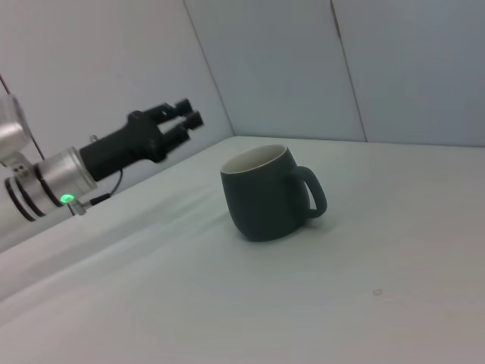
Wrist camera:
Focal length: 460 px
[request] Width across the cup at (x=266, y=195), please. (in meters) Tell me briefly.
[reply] The width across the cup at (x=266, y=195) works out to 0.110m.
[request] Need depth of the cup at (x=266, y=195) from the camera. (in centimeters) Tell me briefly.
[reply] In camera coordinates, the cup at (x=266, y=195) has a depth of 50.1cm.
